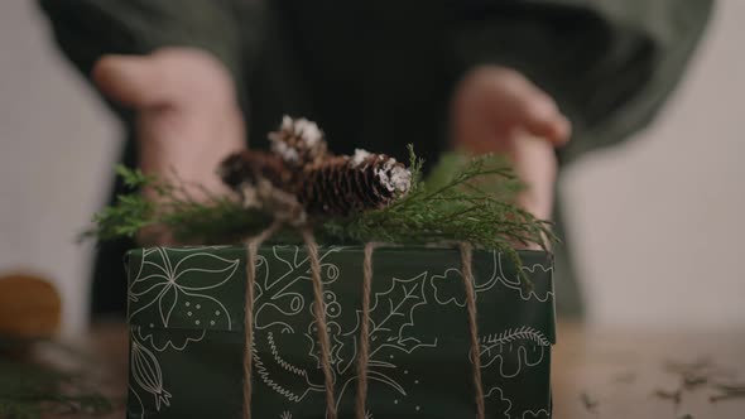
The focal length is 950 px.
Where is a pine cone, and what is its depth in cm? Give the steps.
Location: (351, 183)
Edges: (296, 193), (411, 174)
Apparent size = √((411 − 296)² + (193 − 174)²) = 117 px
Actual size ≈ 6.0 cm
Distance = focal length × actual size / apparent size = 950 × 6.0 / 117 = 48.7 cm
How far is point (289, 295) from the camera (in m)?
0.46
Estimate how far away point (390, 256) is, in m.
0.46
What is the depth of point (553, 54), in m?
0.70
